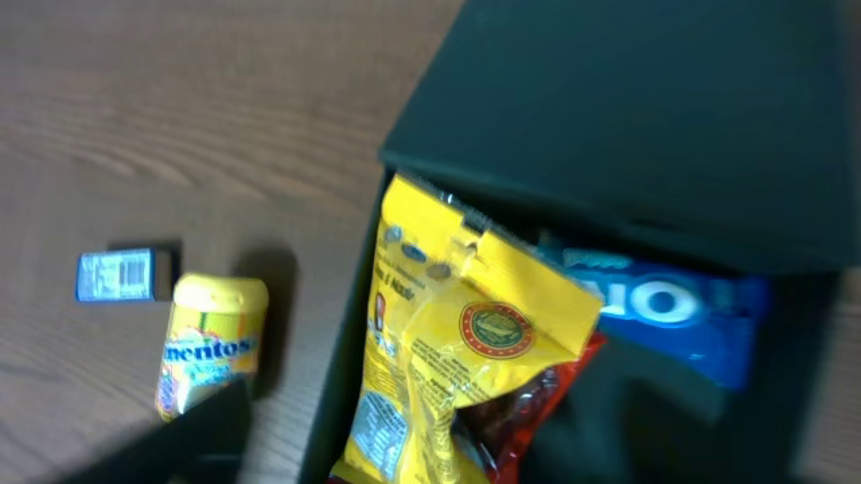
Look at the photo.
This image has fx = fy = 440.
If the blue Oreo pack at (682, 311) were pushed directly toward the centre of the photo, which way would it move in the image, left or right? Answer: left
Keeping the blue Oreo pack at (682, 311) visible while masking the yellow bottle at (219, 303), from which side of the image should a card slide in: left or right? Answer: left
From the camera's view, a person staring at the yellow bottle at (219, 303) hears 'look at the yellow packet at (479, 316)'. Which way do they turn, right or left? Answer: right
